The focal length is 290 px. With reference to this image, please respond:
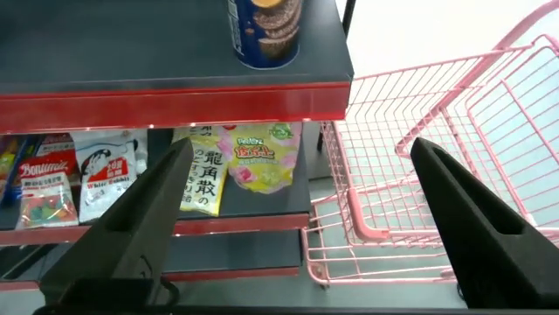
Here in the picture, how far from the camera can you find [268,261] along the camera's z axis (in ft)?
3.21

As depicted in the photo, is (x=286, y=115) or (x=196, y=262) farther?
(x=196, y=262)

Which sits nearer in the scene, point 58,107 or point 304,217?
point 58,107

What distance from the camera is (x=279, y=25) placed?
0.23 meters

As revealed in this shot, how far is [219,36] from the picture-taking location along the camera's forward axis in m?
0.29

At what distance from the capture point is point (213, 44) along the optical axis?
287 mm

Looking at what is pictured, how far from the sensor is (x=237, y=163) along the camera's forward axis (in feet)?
1.94

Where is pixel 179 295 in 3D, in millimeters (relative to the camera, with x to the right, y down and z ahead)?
(-347, 492, 1012)

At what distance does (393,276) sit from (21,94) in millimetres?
1113

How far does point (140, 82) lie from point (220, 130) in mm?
287

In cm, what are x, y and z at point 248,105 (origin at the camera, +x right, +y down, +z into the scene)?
(-2.7, -4.9, 27.3)

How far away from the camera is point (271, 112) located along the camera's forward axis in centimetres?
27.9

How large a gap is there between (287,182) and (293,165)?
74 millimetres

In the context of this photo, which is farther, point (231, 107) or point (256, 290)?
point (256, 290)

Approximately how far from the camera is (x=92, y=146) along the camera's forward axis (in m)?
0.66

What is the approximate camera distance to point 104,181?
2.084 ft

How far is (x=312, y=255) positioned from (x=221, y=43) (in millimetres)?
871
